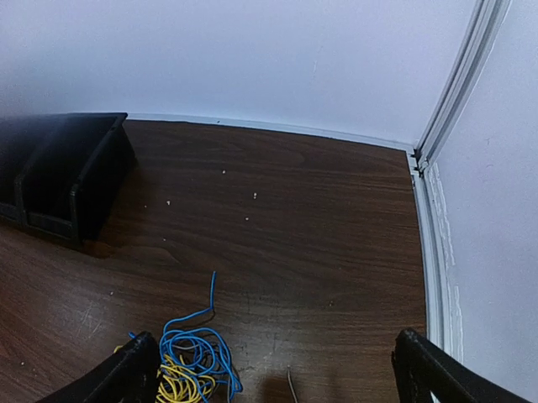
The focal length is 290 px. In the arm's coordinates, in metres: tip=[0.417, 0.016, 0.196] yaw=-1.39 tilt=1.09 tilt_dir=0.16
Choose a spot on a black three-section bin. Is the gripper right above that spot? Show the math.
Black three-section bin: at (65, 164)
Where the gripper would land: (273, 377)
Error right in the picture ~ -0.313 m
Error up in the picture ~ 0.250 m
Picture right, in the arm's axes = (cos(yaw), sin(yaw)) = (cos(-1.39), sin(-1.39)) = (0.180, -0.984)
Picture up, in the arm's axes = (-sin(yaw), cos(yaw)) = (0.984, 0.180)
Move = error right * picture right + error up * picture up = -0.313 * (0.180, -0.984) + 0.250 * (0.984, 0.180) = (0.190, 0.353) m
Goal = tip + move = (0.417, 0.016) + (0.190, 0.353) = (0.607, 0.369) m
Length of the move = sqrt(0.190**2 + 0.353**2) = 0.401 m
Lined up (within 0.02 m)? 0.401 >= 0.02, so no
